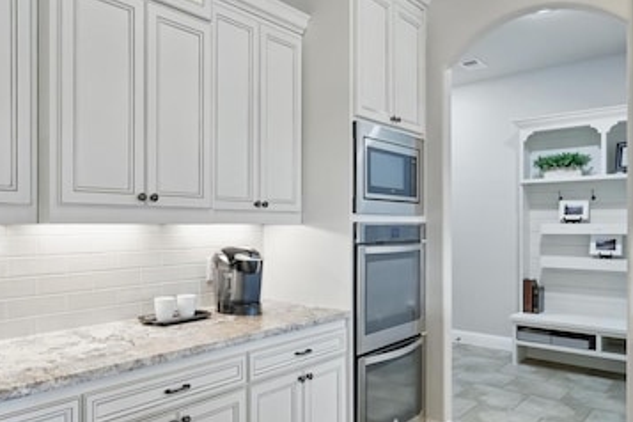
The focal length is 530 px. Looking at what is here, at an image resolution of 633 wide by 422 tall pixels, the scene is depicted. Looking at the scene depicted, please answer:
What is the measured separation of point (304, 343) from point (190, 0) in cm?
160

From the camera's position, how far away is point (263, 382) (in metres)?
2.22

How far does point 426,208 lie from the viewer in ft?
11.2

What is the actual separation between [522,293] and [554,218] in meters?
0.82

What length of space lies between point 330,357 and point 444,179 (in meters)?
1.41

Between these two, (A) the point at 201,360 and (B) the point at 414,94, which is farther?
(B) the point at 414,94

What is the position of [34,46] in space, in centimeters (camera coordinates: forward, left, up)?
(181, 98, 57)

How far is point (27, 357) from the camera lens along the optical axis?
5.71 ft

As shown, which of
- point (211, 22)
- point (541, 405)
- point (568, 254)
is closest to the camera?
point (211, 22)

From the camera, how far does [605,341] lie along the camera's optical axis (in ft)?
15.7

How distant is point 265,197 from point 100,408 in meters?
1.33

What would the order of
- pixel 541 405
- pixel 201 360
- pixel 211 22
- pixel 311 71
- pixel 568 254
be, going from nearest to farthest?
1. pixel 201 360
2. pixel 211 22
3. pixel 311 71
4. pixel 541 405
5. pixel 568 254

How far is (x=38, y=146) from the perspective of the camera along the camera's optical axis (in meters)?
1.82

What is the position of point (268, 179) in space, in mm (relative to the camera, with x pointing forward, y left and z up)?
(2707, 250, 156)

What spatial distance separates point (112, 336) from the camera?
2.07 meters

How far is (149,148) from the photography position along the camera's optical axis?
6.99ft

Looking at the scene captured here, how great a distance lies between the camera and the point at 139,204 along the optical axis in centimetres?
208

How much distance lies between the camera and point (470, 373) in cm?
493

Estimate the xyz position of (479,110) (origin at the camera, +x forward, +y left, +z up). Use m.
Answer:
(6.06, -1.81, 1.11)

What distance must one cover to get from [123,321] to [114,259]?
0.94 ft

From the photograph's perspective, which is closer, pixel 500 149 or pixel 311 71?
pixel 311 71

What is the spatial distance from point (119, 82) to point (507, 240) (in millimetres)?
4724

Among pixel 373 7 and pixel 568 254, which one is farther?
pixel 568 254
